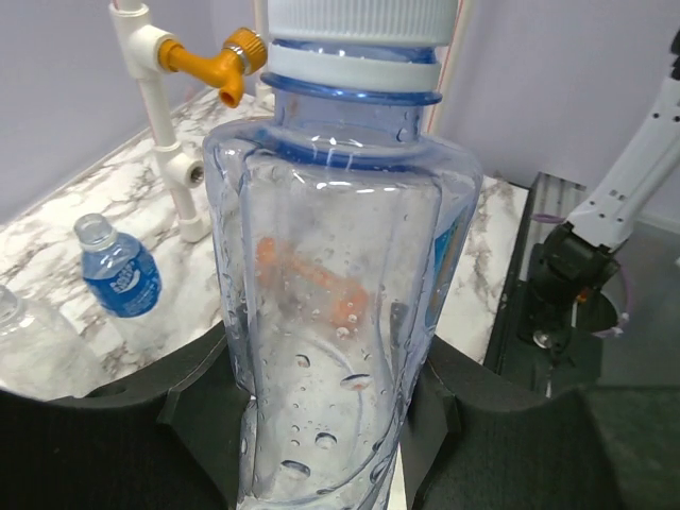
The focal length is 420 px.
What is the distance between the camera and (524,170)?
2.730 feet

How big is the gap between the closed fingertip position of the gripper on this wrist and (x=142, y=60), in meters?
0.38

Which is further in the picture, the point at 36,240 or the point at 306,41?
the point at 36,240

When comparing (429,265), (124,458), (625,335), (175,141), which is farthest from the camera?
(625,335)

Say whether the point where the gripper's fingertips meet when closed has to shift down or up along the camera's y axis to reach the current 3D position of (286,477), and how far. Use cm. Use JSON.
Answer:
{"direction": "down", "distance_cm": 3.4}

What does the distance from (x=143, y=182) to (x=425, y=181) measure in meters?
0.74

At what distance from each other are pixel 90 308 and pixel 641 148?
2.207 feet

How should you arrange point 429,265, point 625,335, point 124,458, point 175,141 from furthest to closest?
point 625,335, point 175,141, point 429,265, point 124,458

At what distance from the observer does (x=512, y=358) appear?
0.55 m

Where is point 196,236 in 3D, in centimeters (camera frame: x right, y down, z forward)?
(-22.0, -3.5, 62.0)

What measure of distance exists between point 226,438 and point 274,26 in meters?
0.09

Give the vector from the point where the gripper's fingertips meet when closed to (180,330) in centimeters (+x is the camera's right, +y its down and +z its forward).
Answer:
(-20.3, 7.2, 38.4)

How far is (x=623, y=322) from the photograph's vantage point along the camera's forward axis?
0.60 metres

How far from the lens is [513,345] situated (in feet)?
1.84

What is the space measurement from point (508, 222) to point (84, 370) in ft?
2.16

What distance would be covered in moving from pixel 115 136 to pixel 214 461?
825 mm

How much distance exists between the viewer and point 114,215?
655 millimetres

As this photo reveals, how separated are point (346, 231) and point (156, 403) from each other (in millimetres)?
41

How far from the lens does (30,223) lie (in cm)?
62.7

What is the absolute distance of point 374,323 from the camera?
8.0 centimetres

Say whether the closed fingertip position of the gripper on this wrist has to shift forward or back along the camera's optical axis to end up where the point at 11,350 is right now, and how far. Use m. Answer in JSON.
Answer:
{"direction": "forward", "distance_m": 0.174}

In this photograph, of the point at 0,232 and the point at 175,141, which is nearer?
the point at 175,141

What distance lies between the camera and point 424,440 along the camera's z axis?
0.281 ft

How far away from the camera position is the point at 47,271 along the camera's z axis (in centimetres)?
57.3

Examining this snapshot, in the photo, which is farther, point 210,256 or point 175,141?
point 210,256

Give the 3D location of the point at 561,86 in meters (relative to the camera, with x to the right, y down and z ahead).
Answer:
(0.370, -0.294, 0.699)

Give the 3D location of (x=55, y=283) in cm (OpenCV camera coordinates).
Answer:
(-39.3, 3.1, 56.3)
